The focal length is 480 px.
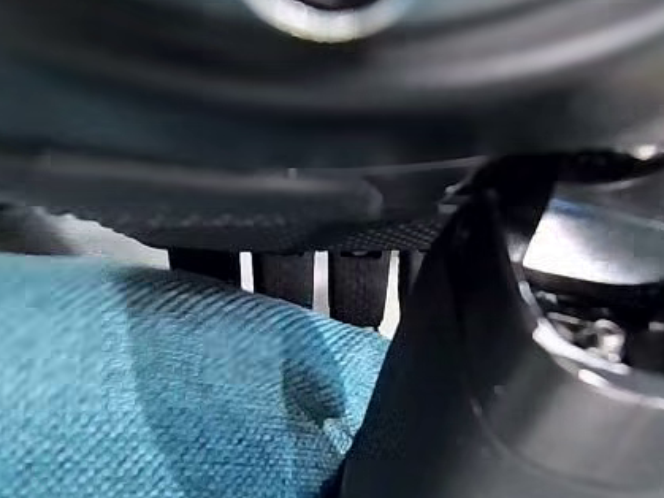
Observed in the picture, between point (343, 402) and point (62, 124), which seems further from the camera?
point (343, 402)

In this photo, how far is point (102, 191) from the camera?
0.070 metres

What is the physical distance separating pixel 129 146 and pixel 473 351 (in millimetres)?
50

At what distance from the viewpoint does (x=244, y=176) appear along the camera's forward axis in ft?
0.214

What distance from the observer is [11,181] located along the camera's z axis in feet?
0.225

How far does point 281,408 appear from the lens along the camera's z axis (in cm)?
8.1

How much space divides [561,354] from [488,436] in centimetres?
1.5

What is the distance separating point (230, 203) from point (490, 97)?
3.9cm

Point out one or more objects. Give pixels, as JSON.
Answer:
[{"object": "cloth", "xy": [37, 457]}]

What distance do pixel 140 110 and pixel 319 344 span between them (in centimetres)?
5.3

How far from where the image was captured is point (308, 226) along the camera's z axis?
0.082 meters

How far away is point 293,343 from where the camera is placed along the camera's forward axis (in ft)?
0.293

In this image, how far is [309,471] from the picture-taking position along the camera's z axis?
0.076 metres

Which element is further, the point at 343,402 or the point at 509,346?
the point at 343,402

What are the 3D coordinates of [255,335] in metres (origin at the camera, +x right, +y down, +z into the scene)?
(-0.014, 0.016, 0.087)

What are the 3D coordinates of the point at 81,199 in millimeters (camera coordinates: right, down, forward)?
(-37, -7, 71)

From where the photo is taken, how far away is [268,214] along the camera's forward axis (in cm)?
7.8
